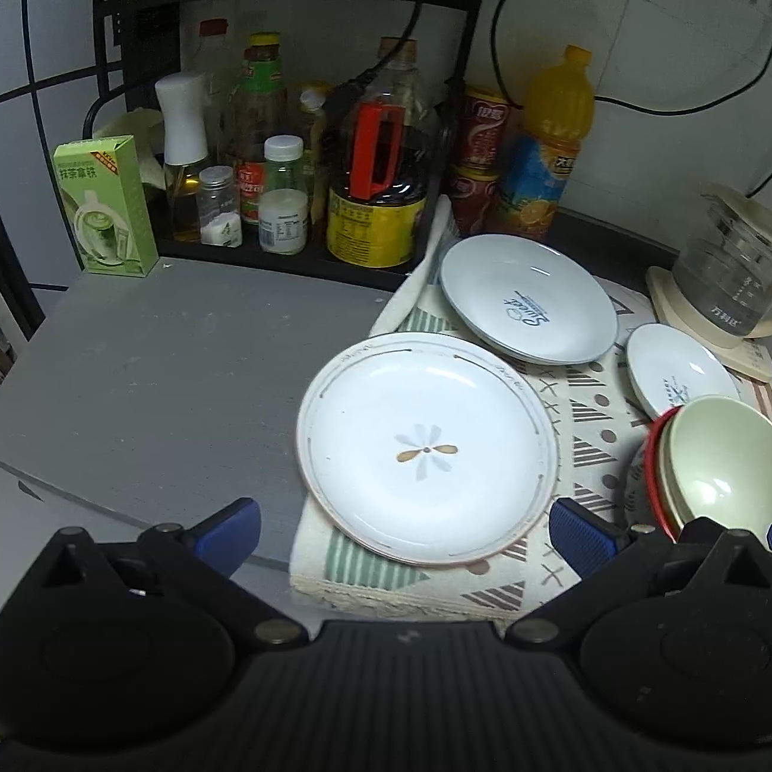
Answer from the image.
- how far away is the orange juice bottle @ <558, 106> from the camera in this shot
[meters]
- about 0.391 meters
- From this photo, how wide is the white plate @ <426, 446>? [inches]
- about 7.9 inches
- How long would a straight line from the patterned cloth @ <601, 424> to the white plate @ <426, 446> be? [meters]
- about 0.181 meters
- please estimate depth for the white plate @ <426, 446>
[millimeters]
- about 357 millimeters
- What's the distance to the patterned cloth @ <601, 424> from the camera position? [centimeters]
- about 40.3 centimeters
